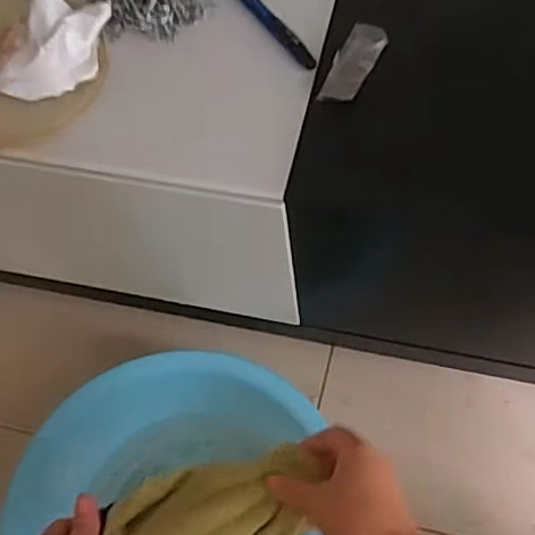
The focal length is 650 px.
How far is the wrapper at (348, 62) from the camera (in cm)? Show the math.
Opposite edges: (374, 25), (329, 101)
Actual size ≈ 6.3 cm
Size in the image = √((374 - 329)² + (101 - 25)²) = 88 px
Depth = focal length · actual size / size in the image = 650 · 6.3 / 88 = 46.5 cm
